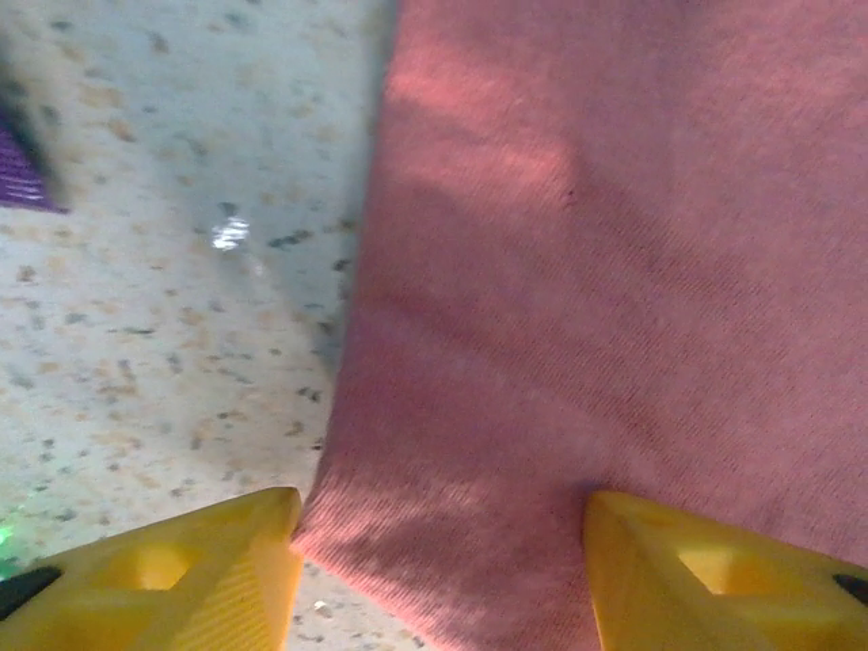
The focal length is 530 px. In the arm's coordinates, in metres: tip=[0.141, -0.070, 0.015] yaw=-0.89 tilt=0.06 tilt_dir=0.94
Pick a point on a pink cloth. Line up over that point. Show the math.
Pink cloth: pixel (613, 288)
Going straight down, the gripper lands at: (441, 518)
Gap right in the image ≈ 0.027 m
Gap up in the image ≈ 0.041 m
Image right, in the arm's axes = (cos(yaw), sin(yaw)) = (cos(-0.89), sin(-0.89)) = (0.629, -0.777)
Image up, in the arm's axes = (-sin(yaw), cos(yaw)) = (0.777, 0.629)
Move = gap right × image right + gap up × image up = 0.027 × (0.629, -0.777) + 0.041 × (0.777, 0.629) = (0.049, 0.005) m
Goal = tip + move = (0.141, -0.070) + (0.049, 0.005) = (0.190, -0.065) m
Length of the move = √(0.049² + 0.005²) = 0.049 m
Lined up before moving (within 0.02 m)? 0.049 ≥ 0.02, so no
